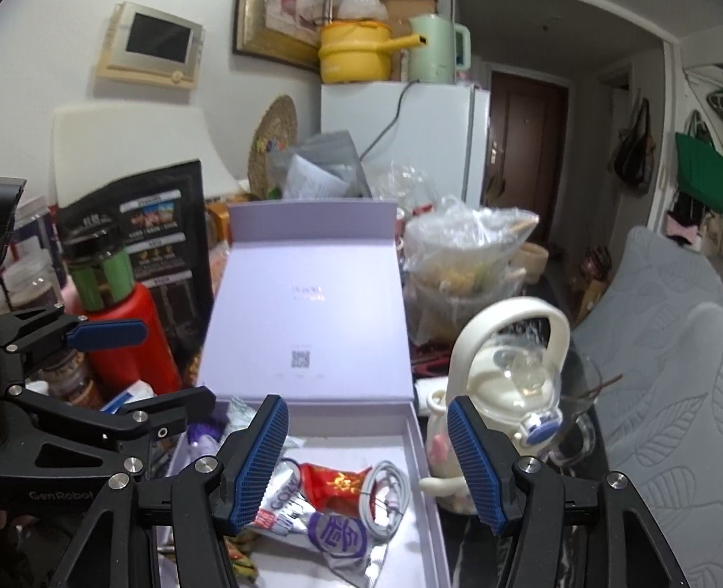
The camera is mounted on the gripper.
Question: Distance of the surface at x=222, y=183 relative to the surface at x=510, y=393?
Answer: 57.0 cm.

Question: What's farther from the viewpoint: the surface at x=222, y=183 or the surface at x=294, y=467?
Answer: The surface at x=222, y=183.

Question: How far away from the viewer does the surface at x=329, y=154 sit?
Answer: 51.8 cm.

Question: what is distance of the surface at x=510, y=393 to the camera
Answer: 17.9 cm.

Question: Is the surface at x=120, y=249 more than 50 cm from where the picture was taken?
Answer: No.

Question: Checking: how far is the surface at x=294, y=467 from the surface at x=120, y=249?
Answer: 26.5 cm.

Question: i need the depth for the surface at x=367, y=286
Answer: 37.4 cm.

